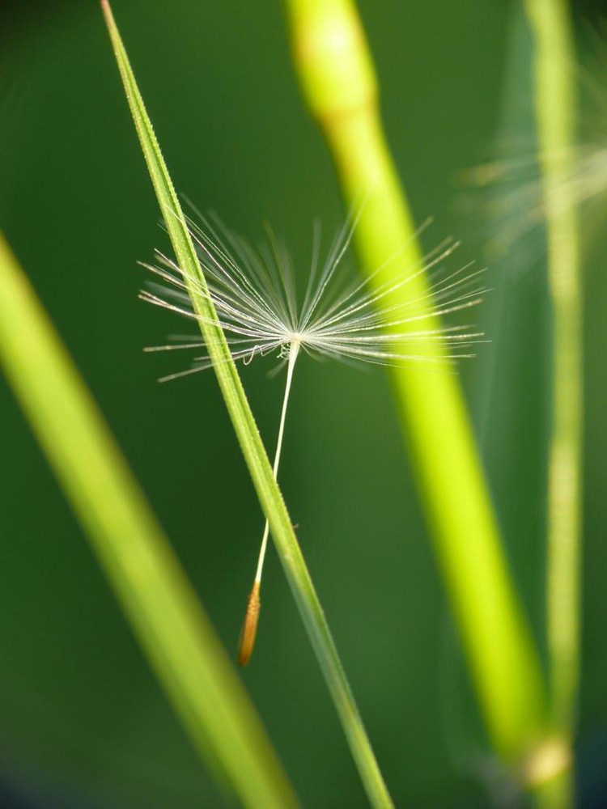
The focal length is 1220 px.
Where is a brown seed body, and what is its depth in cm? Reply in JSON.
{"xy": [249, 627], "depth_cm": 4.5}
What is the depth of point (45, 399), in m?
0.048
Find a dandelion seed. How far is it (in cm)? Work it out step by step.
Position in the image: (315, 320)
Edges: (146, 349), (480, 298)
Size in the image = √((480 − 146)² + (349 − 298)²) = 338 px
Actual size ≈ 1.5 cm
Distance from the camera = focal length × actual size / size in the image = 1220 × 1.5 / 338 = 5.4 cm
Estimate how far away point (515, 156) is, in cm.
7.0
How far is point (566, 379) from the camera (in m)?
0.062
